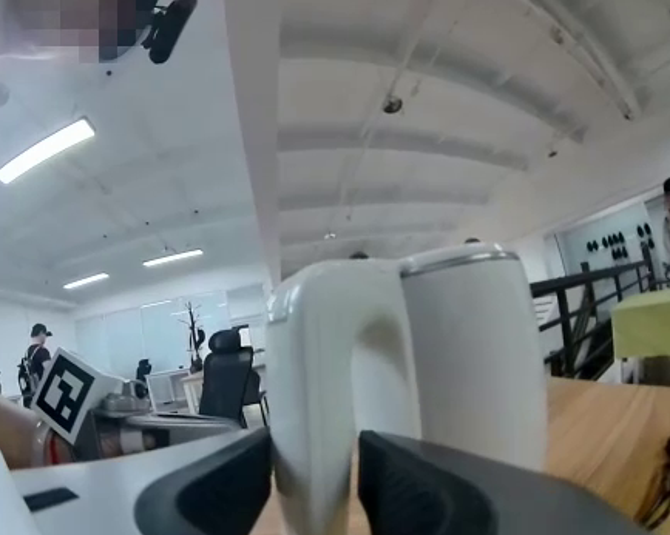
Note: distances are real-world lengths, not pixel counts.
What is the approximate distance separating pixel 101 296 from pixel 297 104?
6.248m

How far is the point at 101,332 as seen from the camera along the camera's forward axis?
162.34 inches

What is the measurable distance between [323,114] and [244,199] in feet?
7.411

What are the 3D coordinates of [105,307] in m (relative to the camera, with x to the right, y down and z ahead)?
(-5.780, 0.735, 4.283)

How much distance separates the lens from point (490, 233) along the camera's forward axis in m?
6.338

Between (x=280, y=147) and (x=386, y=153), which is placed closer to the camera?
(x=280, y=147)

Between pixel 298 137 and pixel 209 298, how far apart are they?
4.007 metres

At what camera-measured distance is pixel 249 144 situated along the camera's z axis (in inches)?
54.40

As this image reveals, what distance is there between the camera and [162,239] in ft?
15.008

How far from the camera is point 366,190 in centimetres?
526.9

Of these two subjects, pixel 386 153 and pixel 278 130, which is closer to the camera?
pixel 278 130

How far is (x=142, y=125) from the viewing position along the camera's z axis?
2.275 meters

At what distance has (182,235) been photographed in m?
4.712

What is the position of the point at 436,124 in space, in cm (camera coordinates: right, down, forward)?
(170.3, -246.7, 366.1)

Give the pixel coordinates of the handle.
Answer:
(315, 430)

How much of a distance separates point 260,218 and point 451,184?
508.3 centimetres

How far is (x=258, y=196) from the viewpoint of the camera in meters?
1.944

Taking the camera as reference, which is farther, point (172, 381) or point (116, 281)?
point (116, 281)
